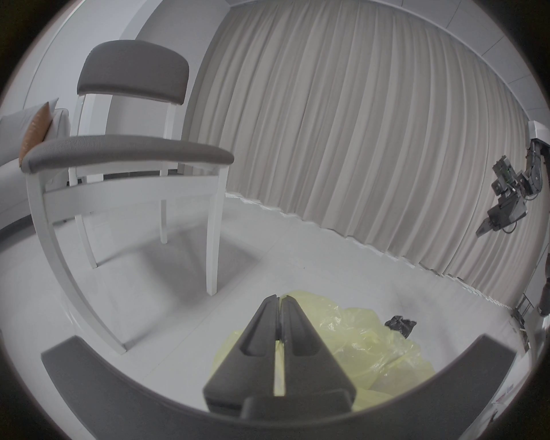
how much farther the point at (196, 308) is than the point at (141, 199): 203 millimetres
how much farther the point at (267, 219) is than the point at (256, 271): 579 millimetres
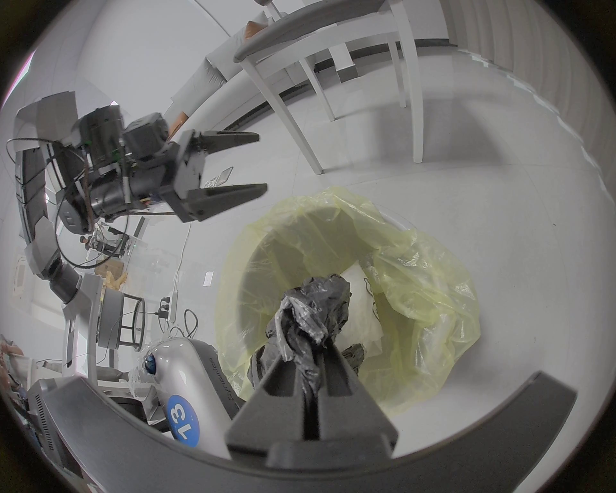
how much farther the point at (170, 264) is than the point at (374, 110): 338 millimetres
how much farther the point at (177, 232) is than the point at (252, 294): 838 millimetres
